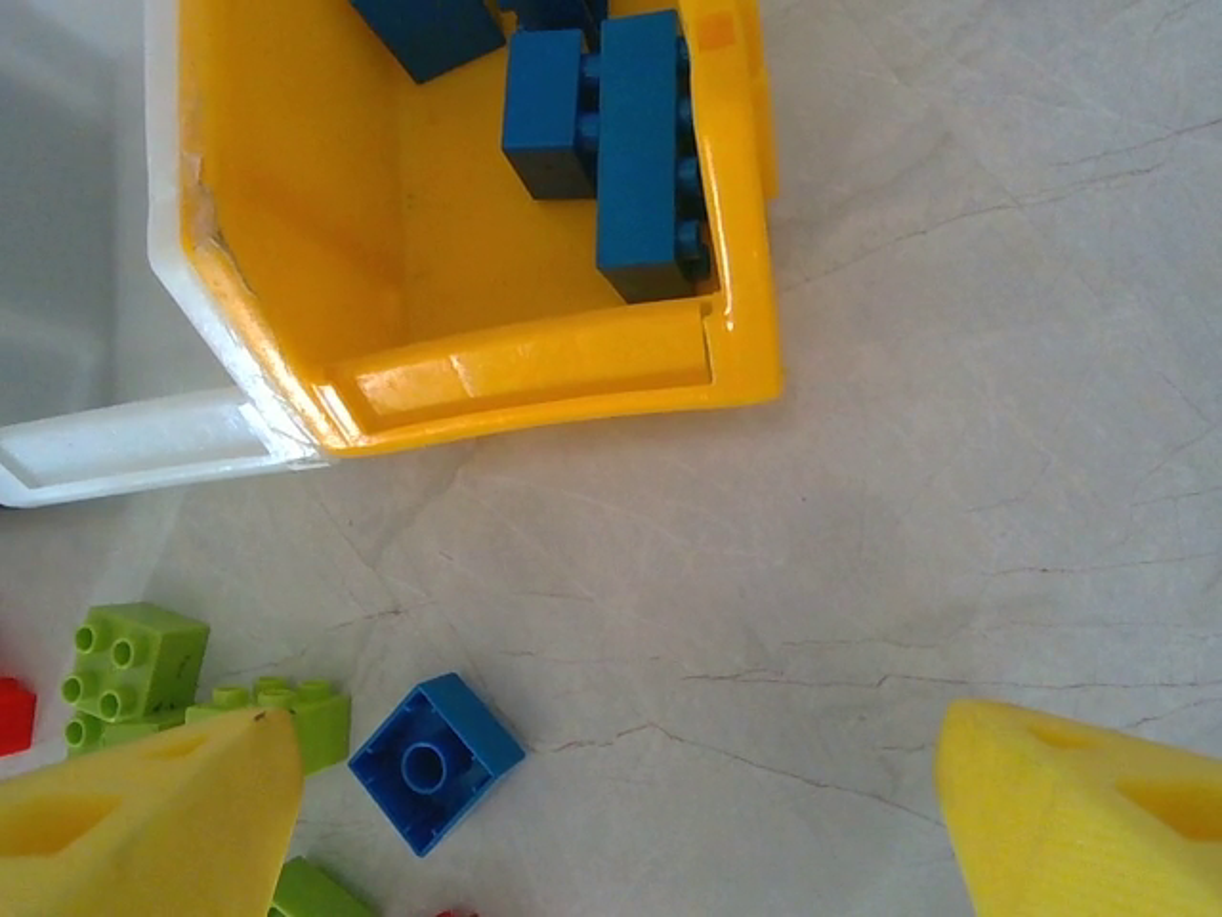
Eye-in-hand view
Which side of the lime green lego seen at [138, 650] needs a block so the blue brick seen at [440, 753] can't slide sideways into it, left or right, from the camera's view?
1) left
2) right
2)
To push the lime green lego seen at [138, 650] away from the blue brick seen at [440, 753], which side of the lime green lego seen at [138, 650] does my hand go on, right or left, from the camera's view?
1) right
2) left
1)
